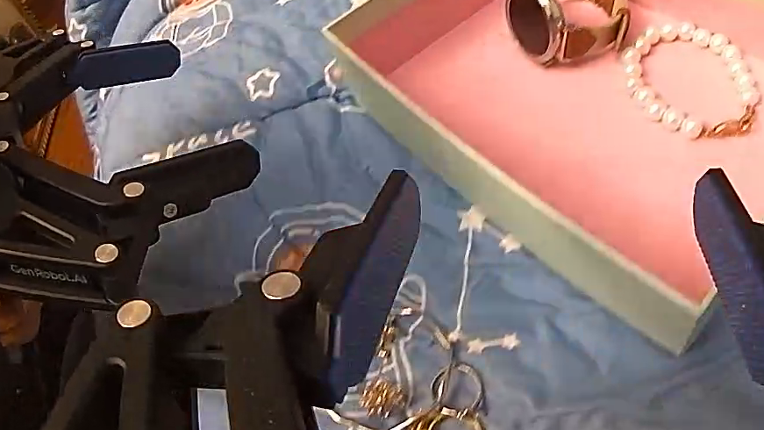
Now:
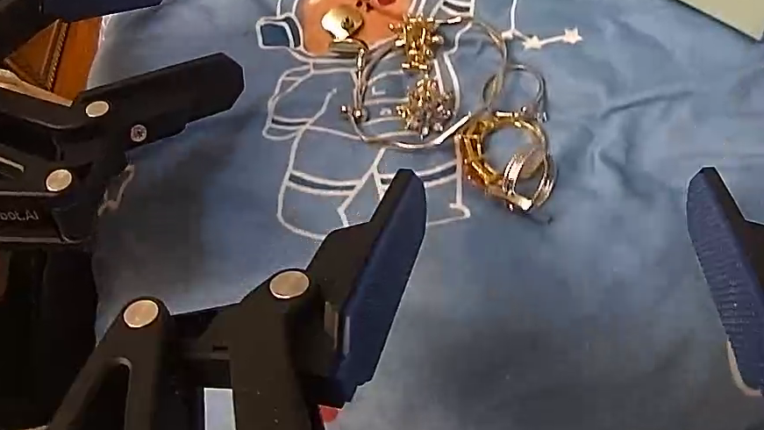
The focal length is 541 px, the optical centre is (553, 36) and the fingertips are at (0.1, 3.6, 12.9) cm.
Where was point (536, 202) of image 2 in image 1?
out of view
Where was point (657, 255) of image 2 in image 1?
out of view
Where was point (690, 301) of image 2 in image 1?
out of view
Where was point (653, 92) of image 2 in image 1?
[573, 408]
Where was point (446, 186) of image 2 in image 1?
out of view
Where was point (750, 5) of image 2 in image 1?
[673, 323]
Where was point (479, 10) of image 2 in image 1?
[429, 305]
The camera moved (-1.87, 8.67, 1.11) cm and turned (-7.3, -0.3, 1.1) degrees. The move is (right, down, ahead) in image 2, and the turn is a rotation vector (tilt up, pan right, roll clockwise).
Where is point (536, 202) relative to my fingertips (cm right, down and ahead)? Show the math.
Same point in image 1: out of view, so can't triangulate
Depth by eye ~ 13.7 cm
Right of the camera = (x - centre x) * depth / focal length = (536 - 553) * 13.7 / 541 = -0.4 cm
Down from the camera = (y - centre y) * depth / focal length = (202 - 36) * 13.7 / 541 = 4.2 cm
Offset = (right, down, depth) - fingertips = (-0.4, 4.2, 13.7) - (0.1, 3.6, 12.9) = (-0.5, 0.6, 0.8) cm
Is that point where the fingertips would close? maybe
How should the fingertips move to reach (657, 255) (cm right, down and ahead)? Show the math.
Same point in image 1: out of view, so can't triangulate
Depth by eye ~ 12.6 cm
Right of the camera ~ 2.6 cm
Down from the camera ~ 5.5 cm
Offset = (right, down, depth) - fingertips = (2.6, 5.5, 12.6) - (0.1, 3.6, 12.9) = (2.5, 1.9, -0.3) cm
Is that point where the fingertips would close? maybe
